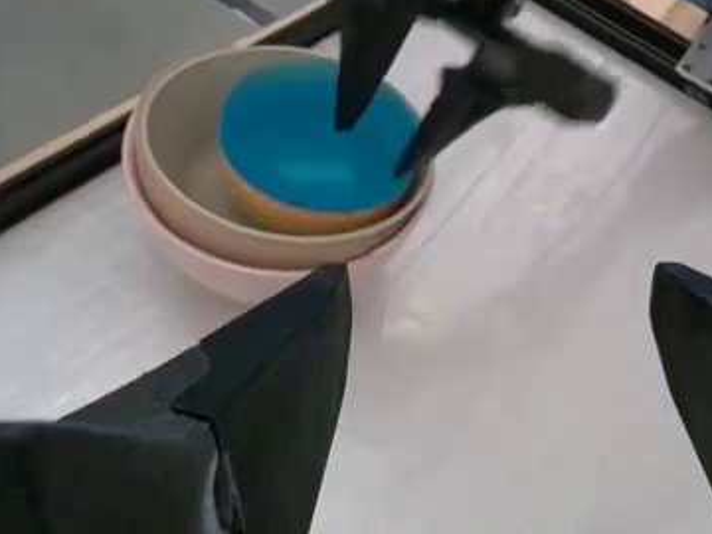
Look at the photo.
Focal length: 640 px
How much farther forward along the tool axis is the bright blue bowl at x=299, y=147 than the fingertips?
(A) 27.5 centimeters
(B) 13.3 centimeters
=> (A) 27.5 centimeters
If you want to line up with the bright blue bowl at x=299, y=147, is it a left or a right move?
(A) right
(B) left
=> (B) left
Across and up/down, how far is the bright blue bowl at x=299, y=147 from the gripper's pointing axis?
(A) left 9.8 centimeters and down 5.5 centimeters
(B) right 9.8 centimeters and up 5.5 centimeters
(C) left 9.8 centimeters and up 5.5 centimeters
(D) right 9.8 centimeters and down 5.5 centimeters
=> (A) left 9.8 centimeters and down 5.5 centimeters
